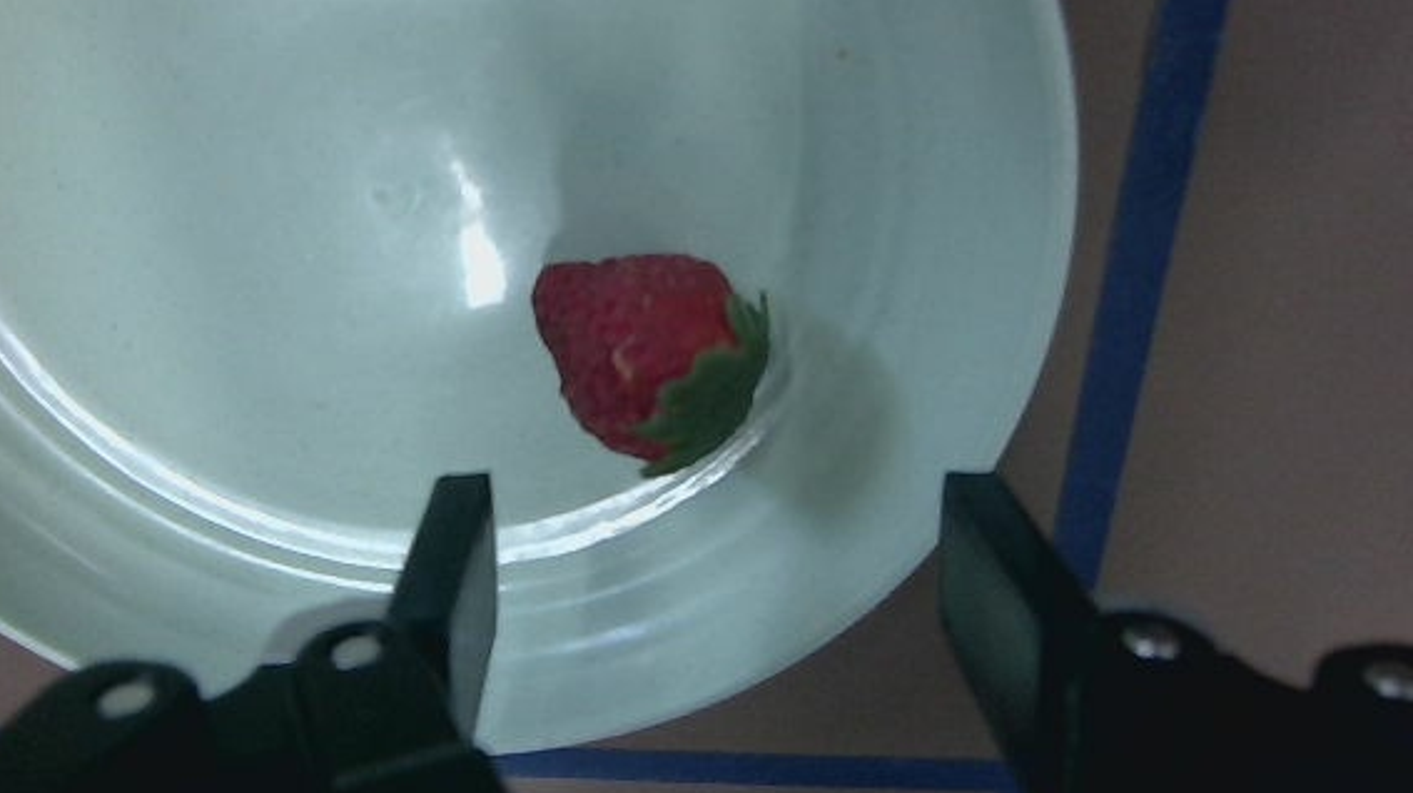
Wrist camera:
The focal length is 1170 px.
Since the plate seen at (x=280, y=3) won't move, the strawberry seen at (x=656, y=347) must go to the left in the image to meet it.
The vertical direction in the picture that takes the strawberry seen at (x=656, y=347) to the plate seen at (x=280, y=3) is up.
